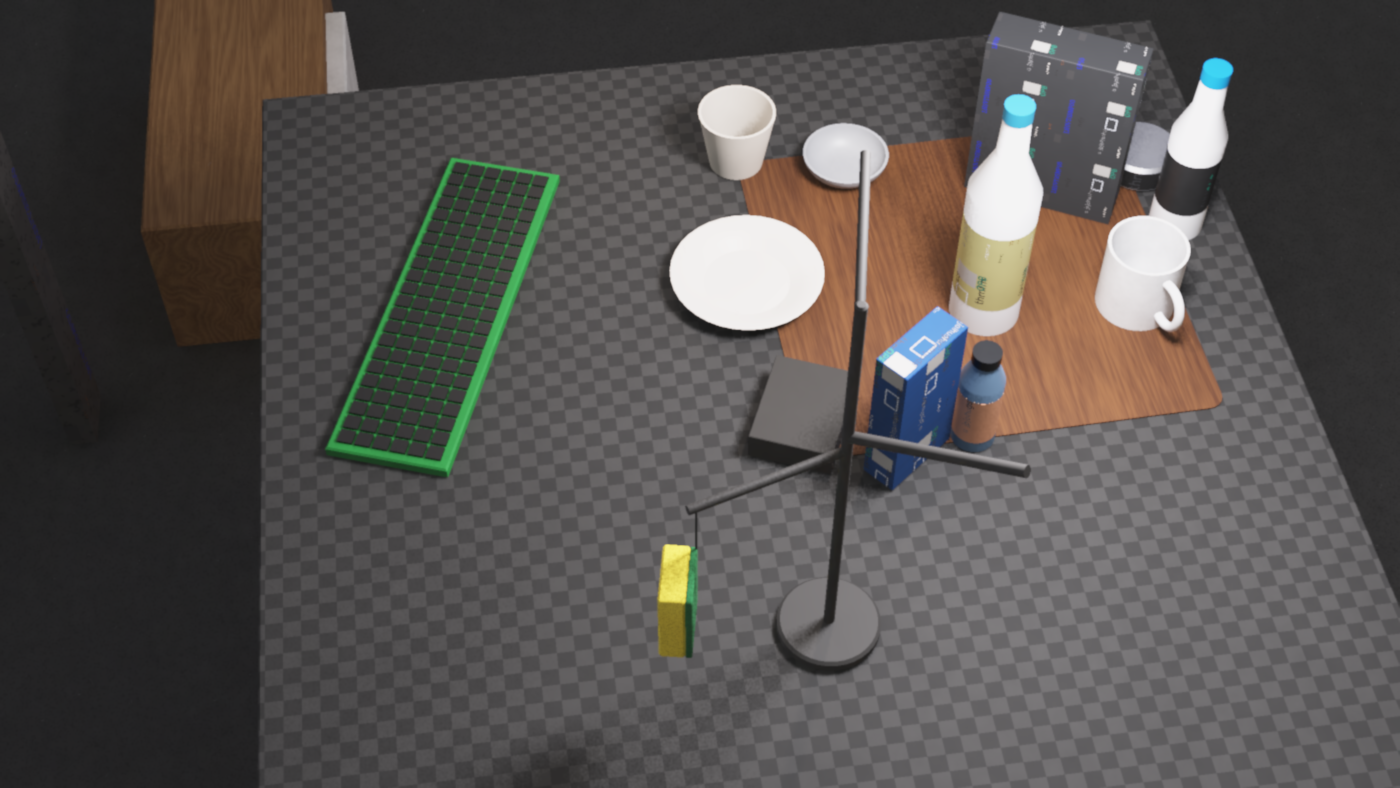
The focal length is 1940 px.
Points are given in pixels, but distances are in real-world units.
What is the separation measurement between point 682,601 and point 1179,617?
544 mm

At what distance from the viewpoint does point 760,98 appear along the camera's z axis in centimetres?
222.6

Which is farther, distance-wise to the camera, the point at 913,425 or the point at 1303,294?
the point at 1303,294

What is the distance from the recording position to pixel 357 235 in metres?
2.190

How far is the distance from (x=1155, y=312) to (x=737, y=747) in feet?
2.232

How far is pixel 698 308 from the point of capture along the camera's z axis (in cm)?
209.8

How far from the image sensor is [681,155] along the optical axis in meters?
2.272

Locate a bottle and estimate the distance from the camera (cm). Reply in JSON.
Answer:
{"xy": [1194, 154], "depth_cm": 208.5}

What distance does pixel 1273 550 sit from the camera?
1927 mm

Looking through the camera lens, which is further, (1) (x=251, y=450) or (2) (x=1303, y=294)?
(2) (x=1303, y=294)

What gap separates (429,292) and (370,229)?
5.36 inches

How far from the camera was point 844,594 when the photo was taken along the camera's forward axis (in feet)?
6.155

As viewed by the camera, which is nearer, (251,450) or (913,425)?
(913,425)

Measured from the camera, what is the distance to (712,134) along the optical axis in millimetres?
2185

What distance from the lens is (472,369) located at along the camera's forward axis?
204.6cm

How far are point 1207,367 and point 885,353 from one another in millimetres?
427

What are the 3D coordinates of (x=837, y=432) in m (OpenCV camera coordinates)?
(0.140, 0.039, 1.973)

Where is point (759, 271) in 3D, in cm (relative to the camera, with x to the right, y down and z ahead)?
(6.6, -13.6, 215.0)
